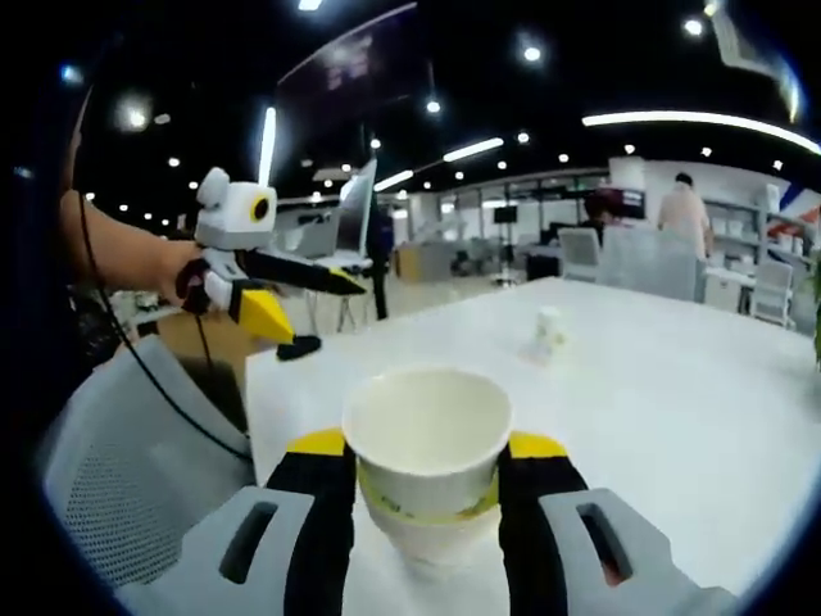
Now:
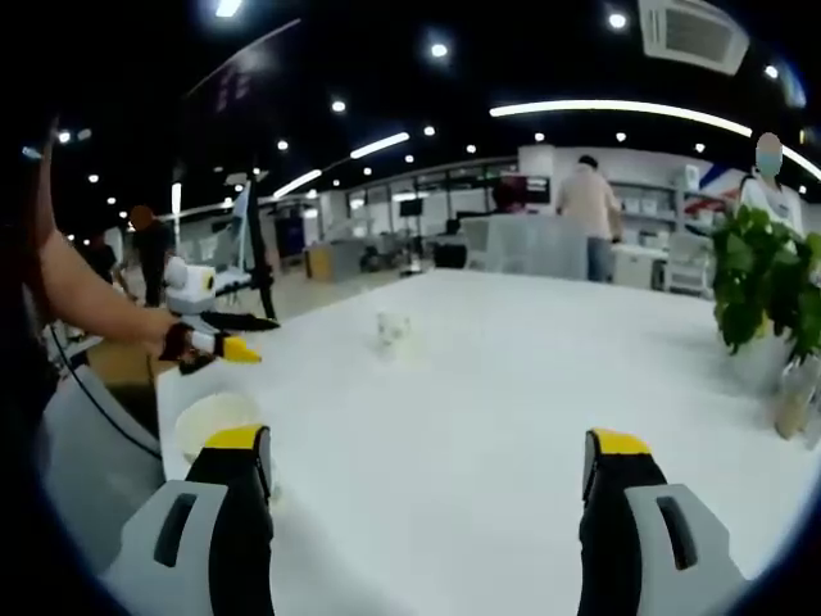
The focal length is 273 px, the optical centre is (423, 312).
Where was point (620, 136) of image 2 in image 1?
[706, 151]
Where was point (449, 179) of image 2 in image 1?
[541, 188]
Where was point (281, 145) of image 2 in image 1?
[374, 143]
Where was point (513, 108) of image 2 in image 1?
[605, 117]
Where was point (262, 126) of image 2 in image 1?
[354, 122]
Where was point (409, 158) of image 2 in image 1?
[502, 164]
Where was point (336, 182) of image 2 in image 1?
[427, 185]
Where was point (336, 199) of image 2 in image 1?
[427, 201]
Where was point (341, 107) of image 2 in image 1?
[436, 107]
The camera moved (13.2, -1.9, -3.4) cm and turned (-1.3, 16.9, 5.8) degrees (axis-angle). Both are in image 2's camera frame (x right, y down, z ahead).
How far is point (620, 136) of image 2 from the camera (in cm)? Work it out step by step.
Match in image 1: (706, 151)
Lens distortion: too large to triangulate
Estimated depth ≈ 294.8 cm
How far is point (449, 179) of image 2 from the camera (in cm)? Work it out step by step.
Match in image 1: (541, 188)
Lens distortion: too large to triangulate
Estimated depth ≈ 551.4 cm
